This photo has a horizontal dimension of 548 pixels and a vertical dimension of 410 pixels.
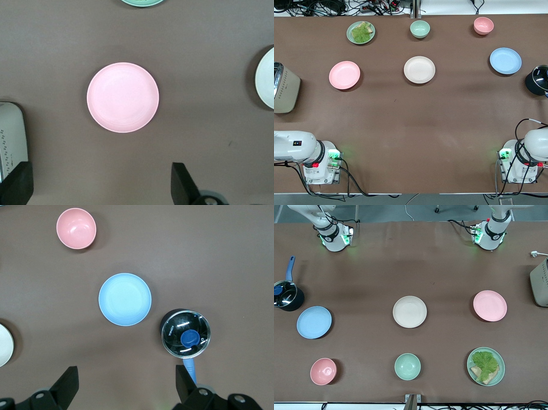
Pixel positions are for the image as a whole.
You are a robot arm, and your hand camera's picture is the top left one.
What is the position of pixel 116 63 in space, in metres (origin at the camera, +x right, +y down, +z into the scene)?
(-0.056, -0.110, 0.650)

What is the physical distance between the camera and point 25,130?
0.66 m

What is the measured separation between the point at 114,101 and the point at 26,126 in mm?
266

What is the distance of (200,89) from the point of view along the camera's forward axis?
702 millimetres

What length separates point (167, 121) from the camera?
0.71m

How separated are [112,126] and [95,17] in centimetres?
31.2

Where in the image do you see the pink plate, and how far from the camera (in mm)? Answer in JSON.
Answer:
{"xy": [123, 97], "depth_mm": 678}

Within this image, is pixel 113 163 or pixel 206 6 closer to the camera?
pixel 206 6

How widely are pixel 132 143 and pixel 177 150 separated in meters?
0.14

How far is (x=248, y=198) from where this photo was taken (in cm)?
78.9

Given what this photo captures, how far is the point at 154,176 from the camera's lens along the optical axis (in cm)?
74.0

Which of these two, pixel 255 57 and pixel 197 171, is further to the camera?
pixel 197 171

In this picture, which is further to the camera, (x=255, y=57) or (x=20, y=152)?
(x=255, y=57)

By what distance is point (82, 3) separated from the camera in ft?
2.03

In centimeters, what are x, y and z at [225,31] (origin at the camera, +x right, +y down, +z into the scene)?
(25.0, -20.1, 67.7)

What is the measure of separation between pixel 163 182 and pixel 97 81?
37.1cm

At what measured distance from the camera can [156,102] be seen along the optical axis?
2.207ft

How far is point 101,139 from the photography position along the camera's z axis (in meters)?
0.70
